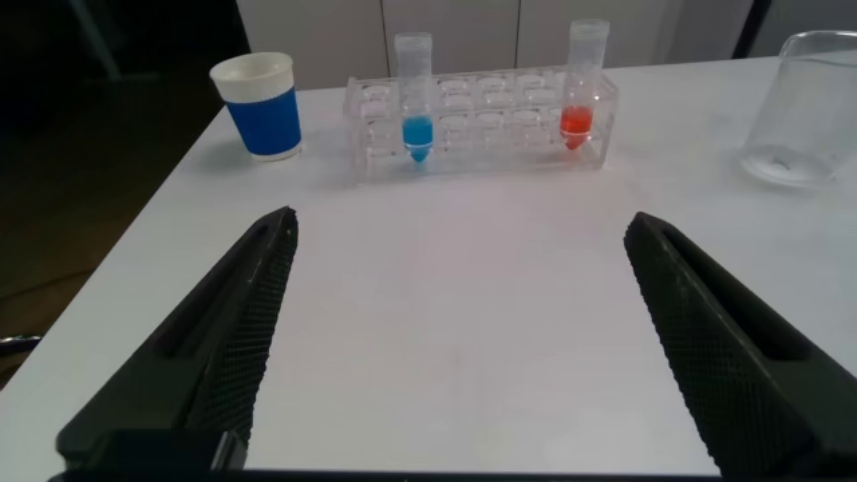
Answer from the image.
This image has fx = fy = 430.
Input: From the camera, how far is the blue-and-white paper cup?
Output: 42.9cm
Input: Can you estimate how wide the blue-and-white paper cup actually is?
Output: 6.2cm
Input: If you measured the blue-and-white paper cup with a tape, what would you get along its longest side?
Output: 10.8cm
